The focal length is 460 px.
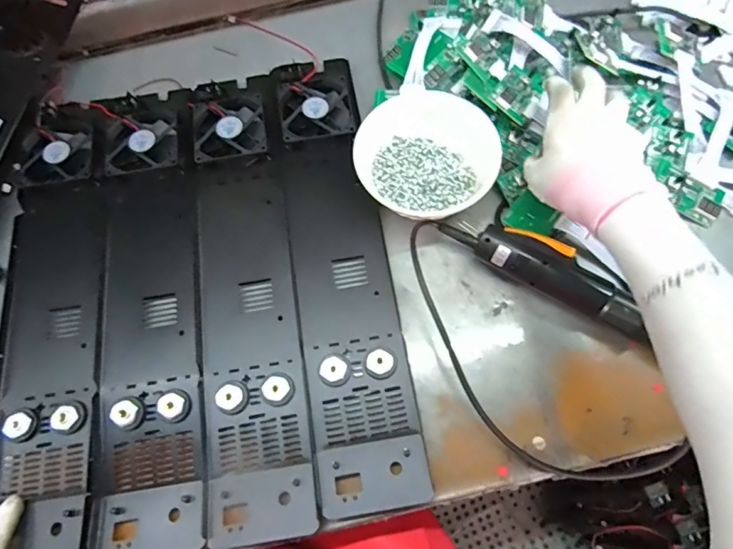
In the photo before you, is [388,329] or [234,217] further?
[234,217]

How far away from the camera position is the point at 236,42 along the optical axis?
0.598 m

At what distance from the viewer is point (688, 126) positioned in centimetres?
50.4

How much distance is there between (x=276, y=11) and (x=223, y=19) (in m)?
0.071

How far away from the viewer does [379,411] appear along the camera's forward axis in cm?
42.2

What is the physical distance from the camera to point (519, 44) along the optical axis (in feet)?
1.711

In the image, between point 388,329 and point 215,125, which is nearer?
point 388,329

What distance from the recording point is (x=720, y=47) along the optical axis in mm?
542

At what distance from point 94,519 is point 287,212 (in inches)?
13.19

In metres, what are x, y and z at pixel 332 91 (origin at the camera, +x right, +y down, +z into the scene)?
(-0.039, -0.212, 0.533)

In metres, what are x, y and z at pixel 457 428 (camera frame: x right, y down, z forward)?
(0.084, 0.143, 0.424)

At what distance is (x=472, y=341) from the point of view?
44.7 centimetres

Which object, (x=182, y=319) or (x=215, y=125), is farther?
(x=215, y=125)

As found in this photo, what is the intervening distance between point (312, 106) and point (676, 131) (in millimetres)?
399

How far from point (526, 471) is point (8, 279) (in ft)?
1.835

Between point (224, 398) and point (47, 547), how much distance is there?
0.191 m

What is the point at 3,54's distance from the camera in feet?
1.764

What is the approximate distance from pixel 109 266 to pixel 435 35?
44.8 cm

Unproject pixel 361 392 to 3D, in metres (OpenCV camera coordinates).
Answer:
(-0.005, 0.109, 0.427)

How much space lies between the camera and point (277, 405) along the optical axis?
42.8 cm

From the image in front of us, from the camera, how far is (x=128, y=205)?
1.675 feet
